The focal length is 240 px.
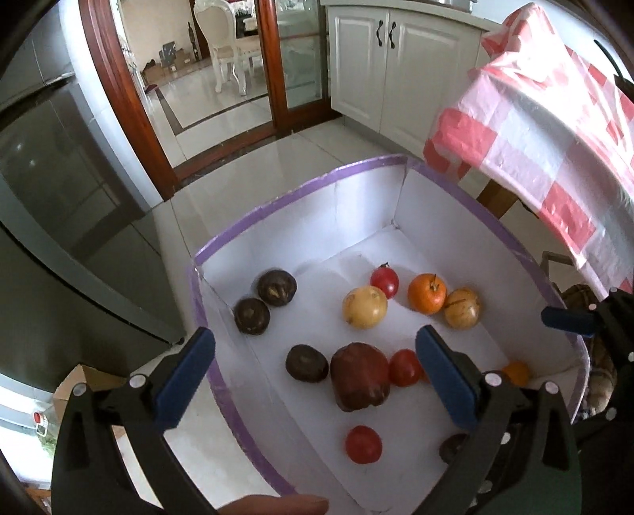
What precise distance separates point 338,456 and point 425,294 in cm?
19.3

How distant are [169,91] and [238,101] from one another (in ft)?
5.589

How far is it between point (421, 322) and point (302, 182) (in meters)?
0.932

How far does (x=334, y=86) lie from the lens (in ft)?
3.580

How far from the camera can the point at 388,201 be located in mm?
283

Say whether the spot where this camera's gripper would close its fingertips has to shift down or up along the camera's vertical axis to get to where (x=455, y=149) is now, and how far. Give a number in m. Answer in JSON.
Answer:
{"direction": "up", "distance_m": 0.120}

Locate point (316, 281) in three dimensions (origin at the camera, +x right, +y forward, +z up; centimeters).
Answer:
(0.0, 29.0, -2.5)

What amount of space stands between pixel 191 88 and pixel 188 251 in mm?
2498

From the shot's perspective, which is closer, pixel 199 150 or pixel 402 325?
pixel 402 325

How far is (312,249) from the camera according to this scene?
277 mm

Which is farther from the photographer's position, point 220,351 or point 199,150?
point 199,150

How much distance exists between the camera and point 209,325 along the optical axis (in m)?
0.163

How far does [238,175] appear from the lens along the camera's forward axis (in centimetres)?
112.8

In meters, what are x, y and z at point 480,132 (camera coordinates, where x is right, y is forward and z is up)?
(0.126, 0.137, 0.098)

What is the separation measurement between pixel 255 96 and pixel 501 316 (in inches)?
84.00

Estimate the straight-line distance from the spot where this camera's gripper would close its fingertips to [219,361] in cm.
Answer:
7.8

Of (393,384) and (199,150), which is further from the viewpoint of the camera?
(199,150)

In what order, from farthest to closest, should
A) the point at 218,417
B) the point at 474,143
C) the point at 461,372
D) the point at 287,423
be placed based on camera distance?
the point at 218,417
the point at 287,423
the point at 474,143
the point at 461,372

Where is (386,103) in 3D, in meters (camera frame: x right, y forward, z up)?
(0.318, 0.899, 0.706)

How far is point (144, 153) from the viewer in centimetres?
85.9

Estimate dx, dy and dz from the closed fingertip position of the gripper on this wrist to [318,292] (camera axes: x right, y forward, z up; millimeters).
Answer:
(3, 152, -3)

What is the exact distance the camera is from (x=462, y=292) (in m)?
0.227

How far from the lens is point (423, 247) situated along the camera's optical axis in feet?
0.963

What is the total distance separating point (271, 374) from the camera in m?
0.235

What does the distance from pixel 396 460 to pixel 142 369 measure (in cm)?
91.5

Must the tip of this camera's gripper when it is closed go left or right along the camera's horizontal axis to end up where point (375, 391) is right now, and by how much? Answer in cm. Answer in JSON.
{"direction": "right", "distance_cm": 5.0}

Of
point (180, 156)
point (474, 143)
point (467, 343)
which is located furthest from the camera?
point (180, 156)
